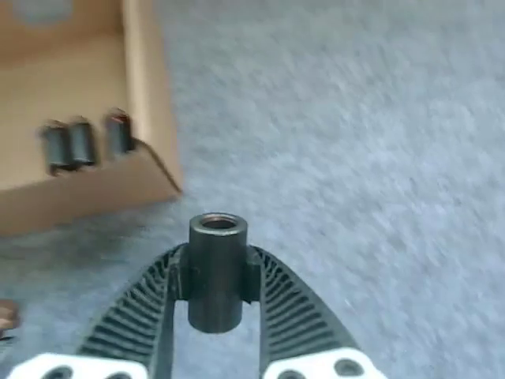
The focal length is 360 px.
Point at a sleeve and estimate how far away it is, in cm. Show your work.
Pixel: (217, 296)
Endpoints: (217, 332), (219, 212)
Apparent size = √((219 - 217)² + (332 - 212)²) = 120 px
True size ≈ 4.0 cm
Distance = focal length × true size / apparent size = 360 × 4.0 / 120 = 12.0 cm
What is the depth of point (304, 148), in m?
0.244
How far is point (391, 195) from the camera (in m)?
0.222
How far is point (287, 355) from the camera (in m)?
0.079
